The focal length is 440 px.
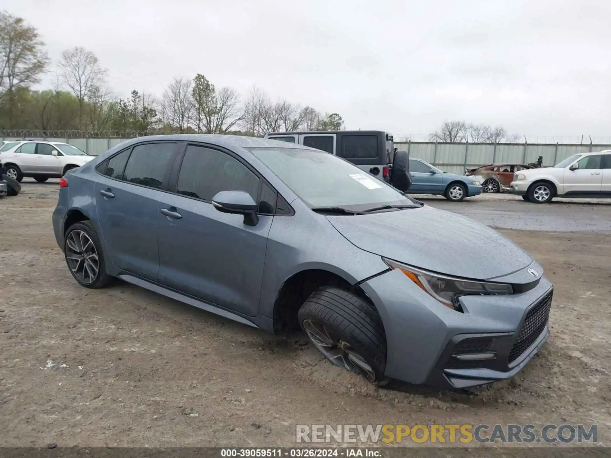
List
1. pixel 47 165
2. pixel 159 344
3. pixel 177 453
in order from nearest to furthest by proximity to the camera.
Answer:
pixel 177 453, pixel 159 344, pixel 47 165

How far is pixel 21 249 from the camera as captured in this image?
5.99 meters

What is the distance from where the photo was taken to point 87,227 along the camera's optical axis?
13.6 ft

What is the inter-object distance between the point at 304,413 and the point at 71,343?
6.13 feet

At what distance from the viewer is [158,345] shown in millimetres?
3206

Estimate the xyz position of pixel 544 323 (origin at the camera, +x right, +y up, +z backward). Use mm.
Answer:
(1581, -622, -2879)

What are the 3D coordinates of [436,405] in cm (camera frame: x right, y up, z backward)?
(76, -102, -251)

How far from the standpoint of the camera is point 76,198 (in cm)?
429

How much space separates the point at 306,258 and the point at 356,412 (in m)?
0.92

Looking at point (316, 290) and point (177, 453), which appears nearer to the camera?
point (177, 453)

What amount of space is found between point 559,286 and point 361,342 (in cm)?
339

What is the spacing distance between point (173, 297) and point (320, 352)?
137 centimetres

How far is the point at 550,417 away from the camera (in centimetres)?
242

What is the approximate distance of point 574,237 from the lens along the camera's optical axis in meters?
7.78

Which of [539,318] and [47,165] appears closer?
[539,318]

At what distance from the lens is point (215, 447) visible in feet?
6.95

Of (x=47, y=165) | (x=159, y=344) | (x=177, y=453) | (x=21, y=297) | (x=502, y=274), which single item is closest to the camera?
(x=177, y=453)

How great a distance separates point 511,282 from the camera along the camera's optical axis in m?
2.47

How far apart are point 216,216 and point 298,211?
26.2 inches

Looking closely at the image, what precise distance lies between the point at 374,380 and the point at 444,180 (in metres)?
13.1

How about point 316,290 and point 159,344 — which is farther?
point 159,344

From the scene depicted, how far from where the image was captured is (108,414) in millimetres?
2354

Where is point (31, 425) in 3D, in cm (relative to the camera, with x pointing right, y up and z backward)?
(-141, -101, -224)
